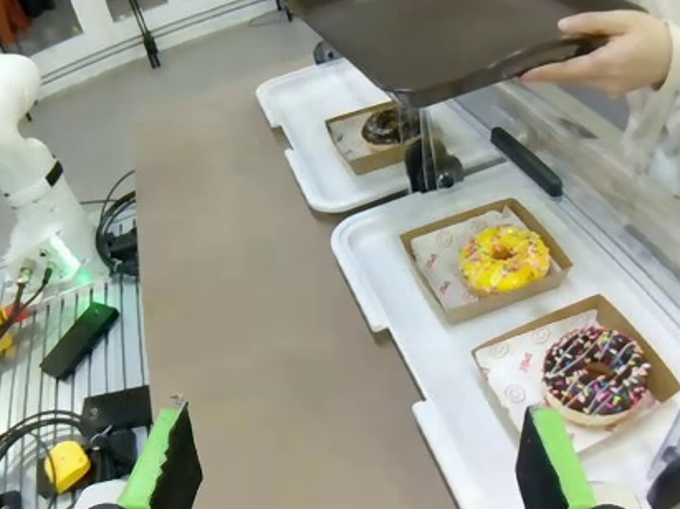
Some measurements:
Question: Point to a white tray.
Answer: <429, 377>

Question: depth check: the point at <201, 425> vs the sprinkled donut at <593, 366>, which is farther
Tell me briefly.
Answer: The more distant is the point at <201, 425>.

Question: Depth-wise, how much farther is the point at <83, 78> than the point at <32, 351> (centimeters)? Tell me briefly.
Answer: I'd say 298.0 centimeters.

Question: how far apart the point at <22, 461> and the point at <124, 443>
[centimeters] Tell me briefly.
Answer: Around 18.1 centimeters, point to point.

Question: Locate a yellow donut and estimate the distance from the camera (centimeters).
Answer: <503, 260>, 59.3 centimeters

